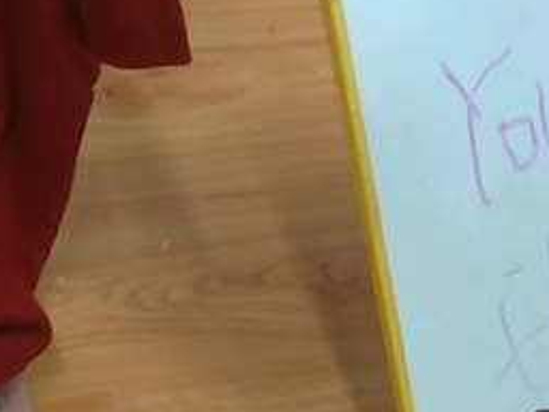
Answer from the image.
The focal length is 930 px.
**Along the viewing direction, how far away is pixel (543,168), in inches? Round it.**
16

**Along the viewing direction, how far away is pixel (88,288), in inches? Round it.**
20

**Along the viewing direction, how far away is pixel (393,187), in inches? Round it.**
14

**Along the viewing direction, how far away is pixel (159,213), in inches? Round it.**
22

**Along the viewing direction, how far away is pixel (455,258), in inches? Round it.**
15

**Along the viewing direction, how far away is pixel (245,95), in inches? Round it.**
25

